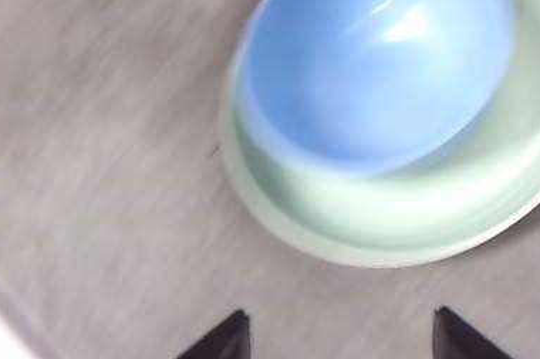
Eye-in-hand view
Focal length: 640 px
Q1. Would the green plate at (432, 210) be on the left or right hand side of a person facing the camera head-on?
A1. left

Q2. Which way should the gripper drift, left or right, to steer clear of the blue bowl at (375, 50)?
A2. left

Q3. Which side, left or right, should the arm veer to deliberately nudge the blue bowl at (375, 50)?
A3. right

